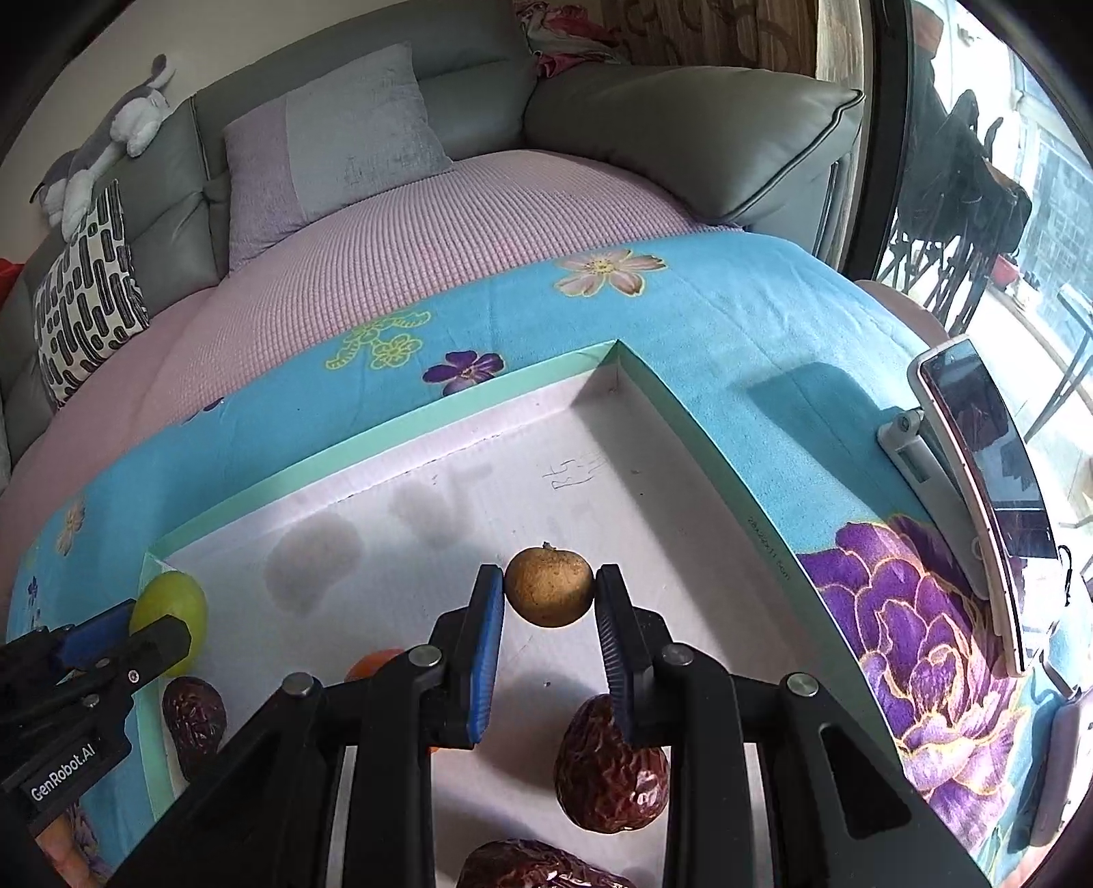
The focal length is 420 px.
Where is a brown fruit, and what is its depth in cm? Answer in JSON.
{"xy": [548, 584], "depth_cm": 11.3}
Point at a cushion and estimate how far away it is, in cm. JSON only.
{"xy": [347, 136], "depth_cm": 44.3}
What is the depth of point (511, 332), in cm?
25.0
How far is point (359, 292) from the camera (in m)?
0.334
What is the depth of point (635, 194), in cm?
37.5
